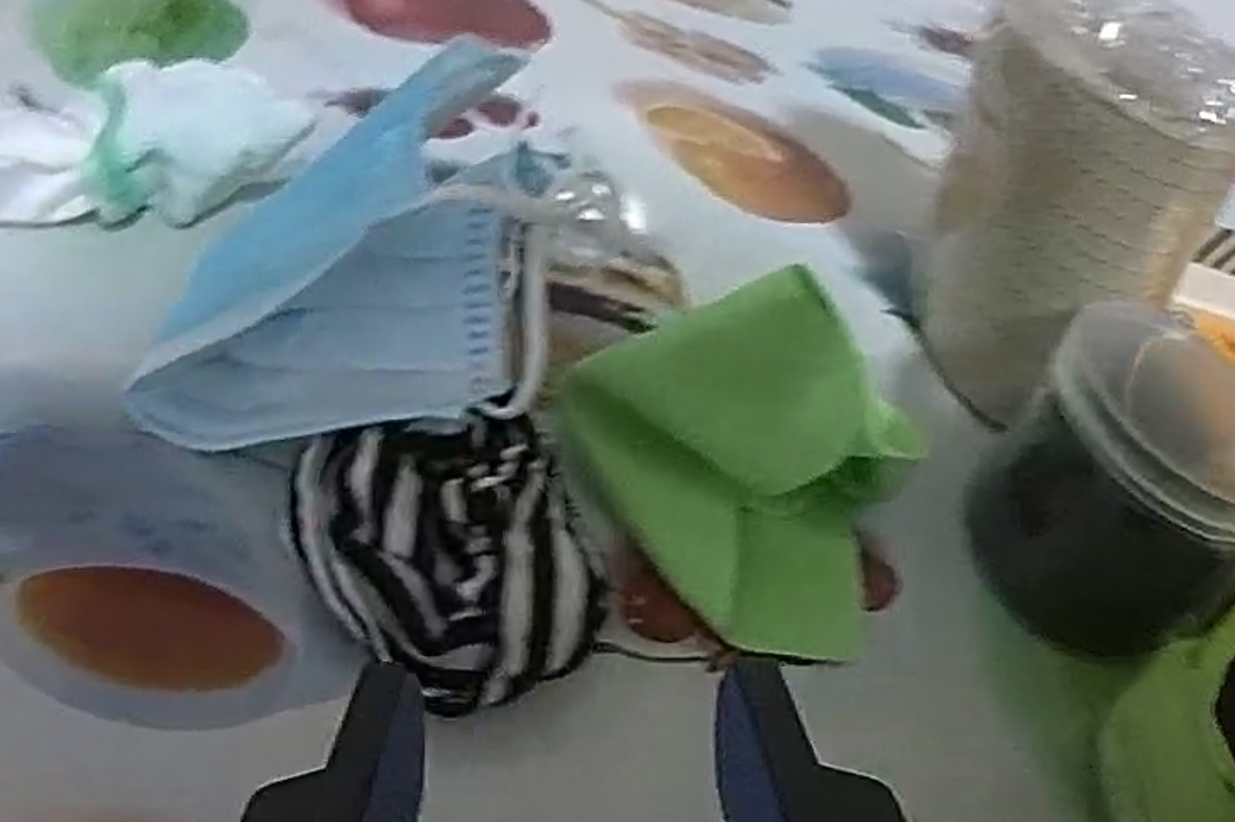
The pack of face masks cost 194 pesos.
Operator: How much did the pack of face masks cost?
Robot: 194 pesos
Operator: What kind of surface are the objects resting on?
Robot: A pale surface with colourful printed patterns
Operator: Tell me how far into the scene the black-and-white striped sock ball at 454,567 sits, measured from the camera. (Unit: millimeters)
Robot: 181 mm
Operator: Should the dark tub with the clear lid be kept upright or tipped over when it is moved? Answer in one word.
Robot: Upright
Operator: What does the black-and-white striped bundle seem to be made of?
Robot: Soft fabric
